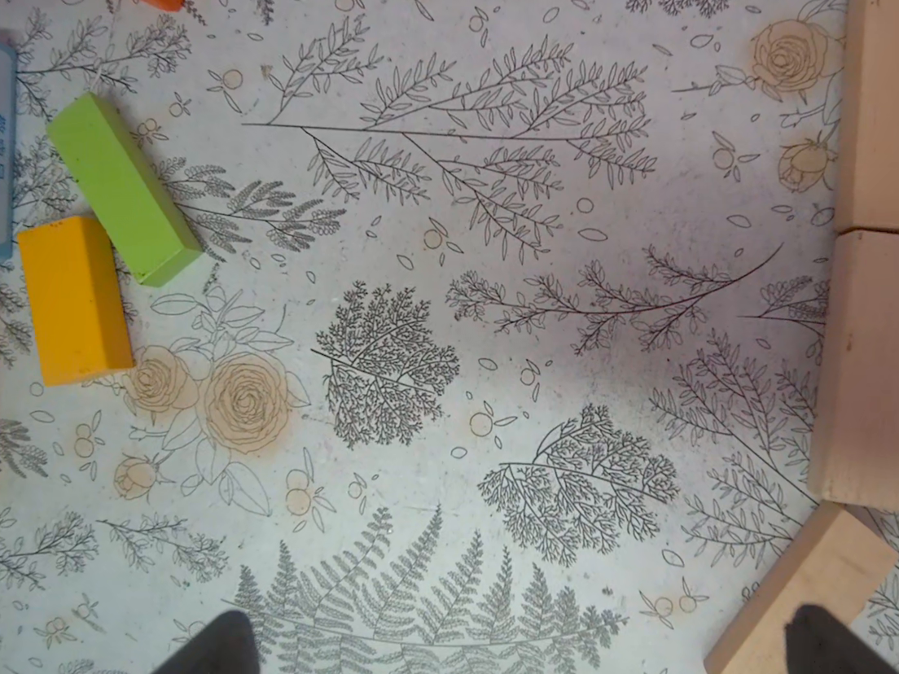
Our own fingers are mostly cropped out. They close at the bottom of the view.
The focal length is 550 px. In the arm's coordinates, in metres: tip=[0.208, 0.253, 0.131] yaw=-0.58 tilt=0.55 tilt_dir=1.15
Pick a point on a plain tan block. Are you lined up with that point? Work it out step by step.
Plain tan block: at (835, 565)
Going straight down, the gripper lands at: (552, 496)
Gap right in the image ≈ 0.101 m
Gap up in the image ≈ -0.017 m
Image right, in the arm's axes = (cos(yaw), sin(yaw)) = (cos(-0.58), sin(-0.58)) = (0.836, -0.548)
Image up, in the arm's axes = (-sin(yaw), cos(yaw)) = (0.548, 0.836)
Move = gap right · image right + gap up · image up = 0.101 · (0.836, -0.548) + (-0.017) · (0.548, 0.836) = (0.075, -0.070) m
New position = tip + move = (0.208, 0.253) + (0.075, -0.070) = (0.283, 0.183) m
Distance to move = √(0.075² + (-0.070)²) = 0.103 m
Lined up (within 0.02 m)? 0.103 ≥ 0.02, so no
